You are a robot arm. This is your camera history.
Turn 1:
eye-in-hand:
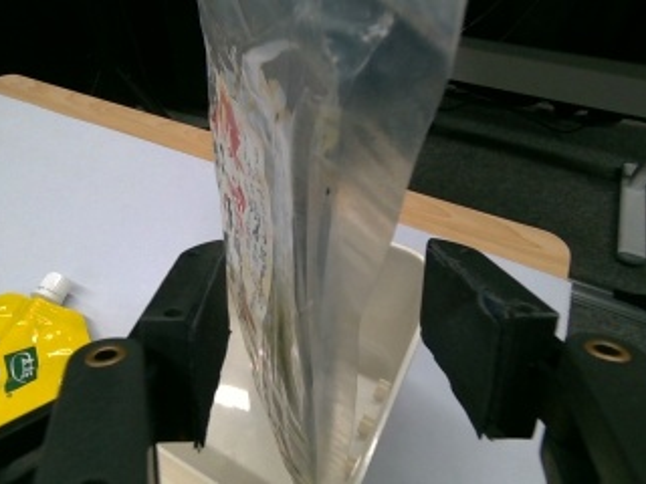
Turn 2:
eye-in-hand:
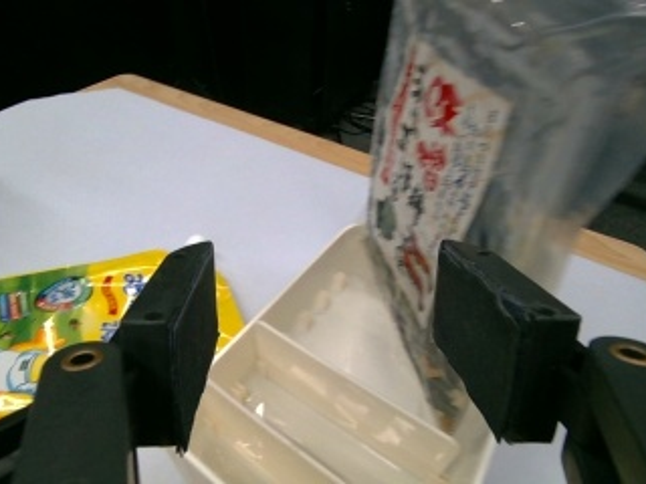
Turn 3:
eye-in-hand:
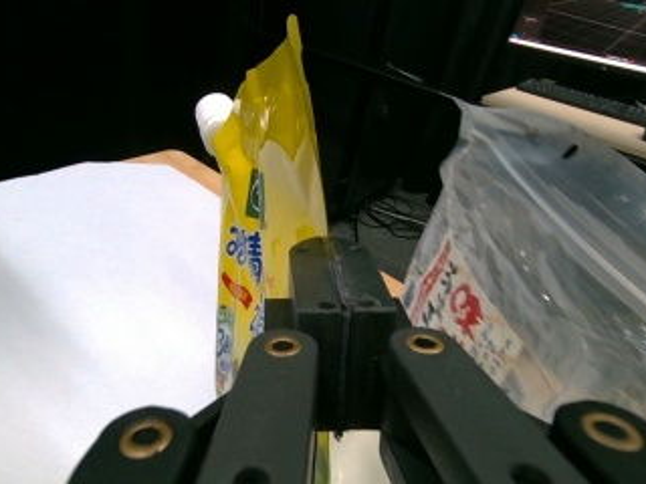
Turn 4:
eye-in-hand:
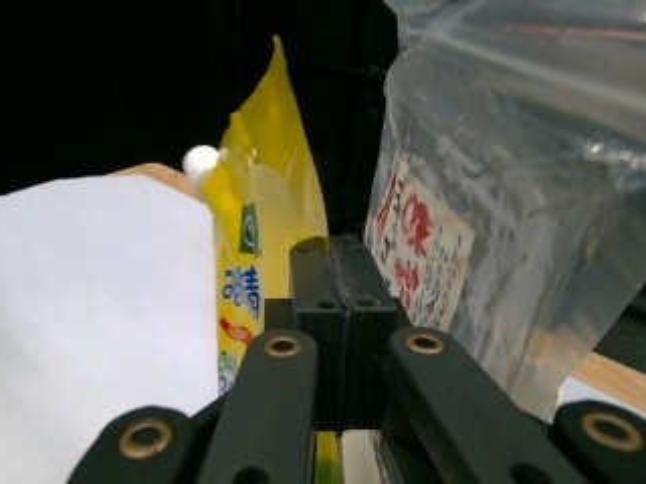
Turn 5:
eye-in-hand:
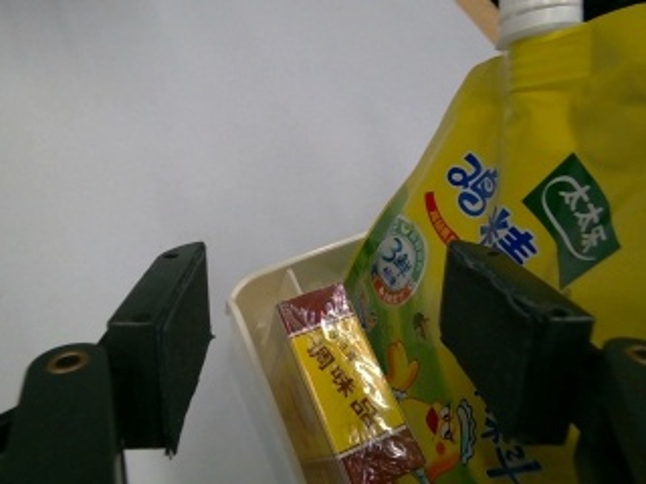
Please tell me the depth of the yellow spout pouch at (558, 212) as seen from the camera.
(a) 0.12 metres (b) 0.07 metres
a

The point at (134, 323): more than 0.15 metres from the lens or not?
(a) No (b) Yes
a

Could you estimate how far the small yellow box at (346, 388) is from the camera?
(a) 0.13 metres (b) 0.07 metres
a

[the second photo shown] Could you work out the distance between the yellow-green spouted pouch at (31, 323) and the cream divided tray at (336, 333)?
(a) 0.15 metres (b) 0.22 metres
b

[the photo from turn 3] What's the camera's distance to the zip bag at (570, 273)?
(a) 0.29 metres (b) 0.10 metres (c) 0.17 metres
c

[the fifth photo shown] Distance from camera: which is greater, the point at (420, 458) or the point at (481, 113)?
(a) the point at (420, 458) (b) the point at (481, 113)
b

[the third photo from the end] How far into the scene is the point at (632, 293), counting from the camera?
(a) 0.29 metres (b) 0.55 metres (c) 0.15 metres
c

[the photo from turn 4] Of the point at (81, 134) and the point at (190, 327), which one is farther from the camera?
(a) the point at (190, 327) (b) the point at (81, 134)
b

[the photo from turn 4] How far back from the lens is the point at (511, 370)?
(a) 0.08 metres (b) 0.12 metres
b

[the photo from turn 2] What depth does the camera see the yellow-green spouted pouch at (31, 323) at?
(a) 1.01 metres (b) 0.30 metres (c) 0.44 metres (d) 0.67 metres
b

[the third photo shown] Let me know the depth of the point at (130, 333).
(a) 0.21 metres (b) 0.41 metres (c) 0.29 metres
b

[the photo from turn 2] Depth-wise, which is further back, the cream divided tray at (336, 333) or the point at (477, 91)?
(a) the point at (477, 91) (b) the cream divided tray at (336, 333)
b

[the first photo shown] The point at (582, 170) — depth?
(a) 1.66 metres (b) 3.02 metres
a

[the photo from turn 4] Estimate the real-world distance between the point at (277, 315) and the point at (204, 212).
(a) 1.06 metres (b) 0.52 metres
b

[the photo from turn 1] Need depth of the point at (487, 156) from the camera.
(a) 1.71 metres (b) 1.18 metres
a

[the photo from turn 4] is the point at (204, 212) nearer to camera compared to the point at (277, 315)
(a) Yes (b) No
b

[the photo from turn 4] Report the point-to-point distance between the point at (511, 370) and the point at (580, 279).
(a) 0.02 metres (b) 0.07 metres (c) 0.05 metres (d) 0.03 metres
d

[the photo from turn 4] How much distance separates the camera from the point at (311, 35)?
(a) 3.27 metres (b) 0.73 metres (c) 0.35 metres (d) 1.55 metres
d

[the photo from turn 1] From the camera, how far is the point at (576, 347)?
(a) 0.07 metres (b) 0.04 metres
a

